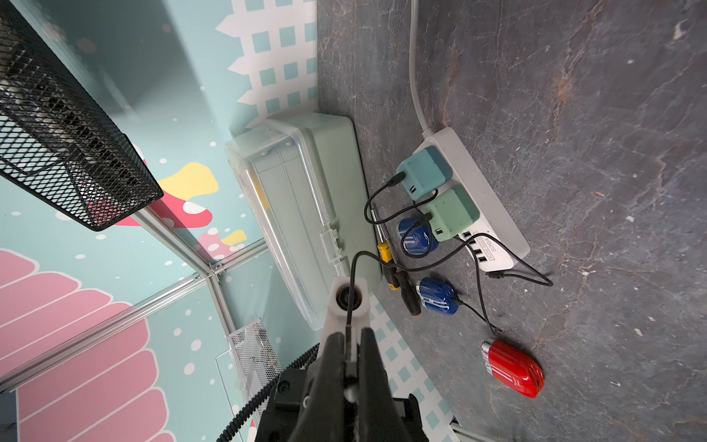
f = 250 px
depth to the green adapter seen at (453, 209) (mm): 254
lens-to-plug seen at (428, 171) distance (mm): 261
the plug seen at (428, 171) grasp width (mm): 51
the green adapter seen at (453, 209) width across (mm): 50
